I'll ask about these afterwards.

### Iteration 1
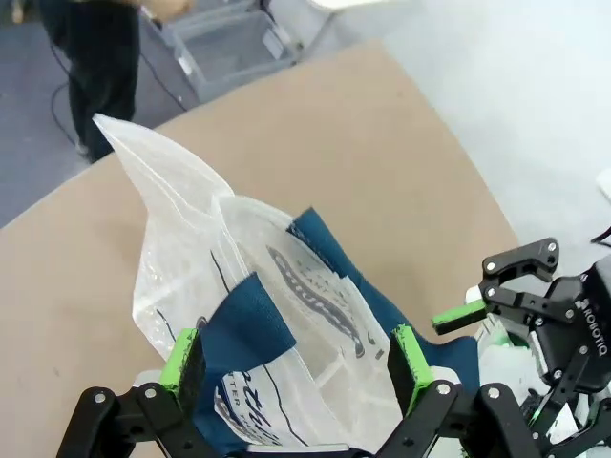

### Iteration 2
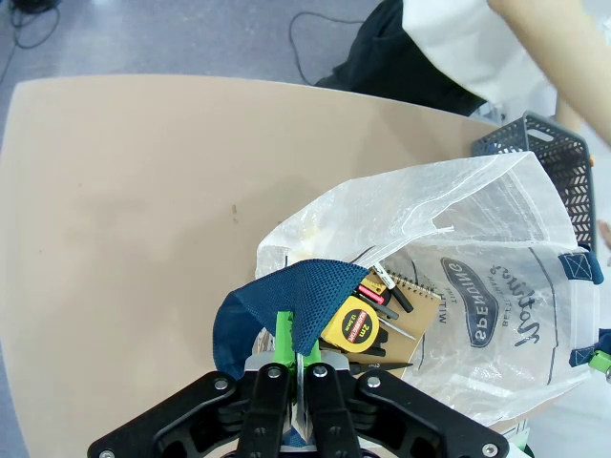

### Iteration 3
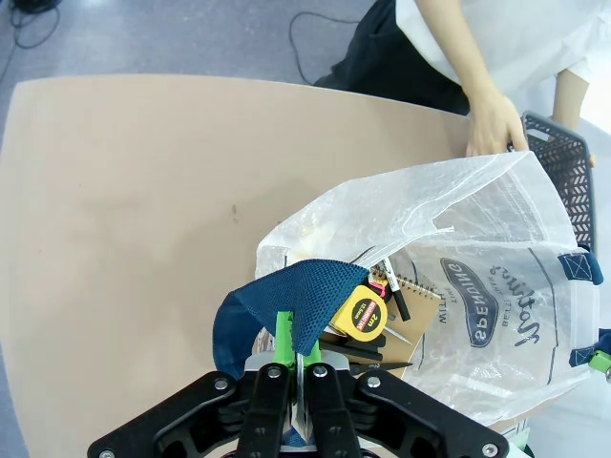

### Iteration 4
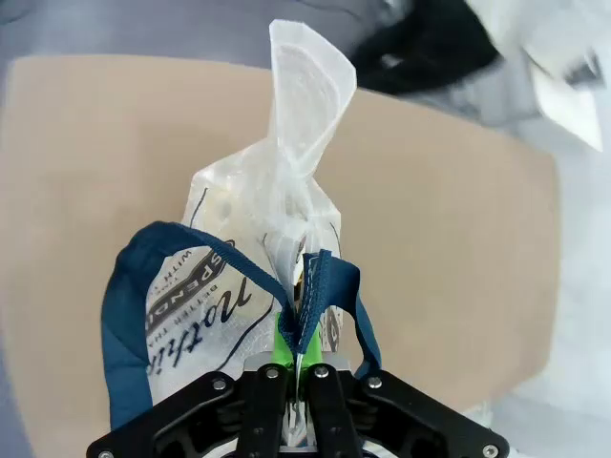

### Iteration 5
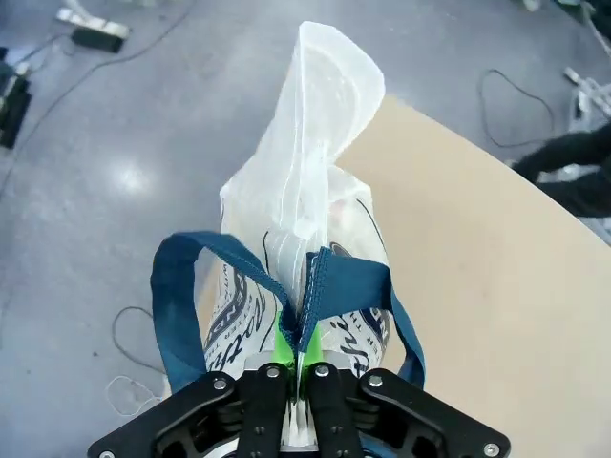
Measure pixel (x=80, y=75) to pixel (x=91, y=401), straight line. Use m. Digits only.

1.461

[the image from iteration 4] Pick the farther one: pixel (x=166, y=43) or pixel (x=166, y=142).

pixel (x=166, y=43)

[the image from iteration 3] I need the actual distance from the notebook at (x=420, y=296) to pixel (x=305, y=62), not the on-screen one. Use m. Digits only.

1.219

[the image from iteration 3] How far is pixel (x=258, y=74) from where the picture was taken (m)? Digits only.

1.240

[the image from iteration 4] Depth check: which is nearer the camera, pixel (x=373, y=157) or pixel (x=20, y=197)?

pixel (x=20, y=197)

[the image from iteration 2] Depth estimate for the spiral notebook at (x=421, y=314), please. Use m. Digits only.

0.394

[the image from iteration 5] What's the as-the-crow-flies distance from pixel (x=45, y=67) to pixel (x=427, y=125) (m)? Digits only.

1.663

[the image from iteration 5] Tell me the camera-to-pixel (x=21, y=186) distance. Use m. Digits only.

1.187

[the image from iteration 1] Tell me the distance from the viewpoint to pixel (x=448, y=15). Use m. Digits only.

0.968

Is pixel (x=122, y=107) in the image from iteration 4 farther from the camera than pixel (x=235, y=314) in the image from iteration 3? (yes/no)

yes

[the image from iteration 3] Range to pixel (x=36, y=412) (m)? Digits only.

0.312

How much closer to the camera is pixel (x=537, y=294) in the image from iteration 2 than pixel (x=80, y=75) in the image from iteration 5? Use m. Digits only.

0.887

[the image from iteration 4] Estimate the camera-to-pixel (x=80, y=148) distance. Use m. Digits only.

0.352

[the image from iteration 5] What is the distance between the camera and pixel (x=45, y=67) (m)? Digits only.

1.149

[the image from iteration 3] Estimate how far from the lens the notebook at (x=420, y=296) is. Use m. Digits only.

0.362

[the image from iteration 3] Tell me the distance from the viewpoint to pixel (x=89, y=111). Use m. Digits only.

0.345

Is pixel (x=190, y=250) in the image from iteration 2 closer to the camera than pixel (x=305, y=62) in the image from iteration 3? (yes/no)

yes

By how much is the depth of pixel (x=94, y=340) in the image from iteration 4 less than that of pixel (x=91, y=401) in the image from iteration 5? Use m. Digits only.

0.893

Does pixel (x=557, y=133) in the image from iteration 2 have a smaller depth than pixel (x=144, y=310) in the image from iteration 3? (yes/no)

no

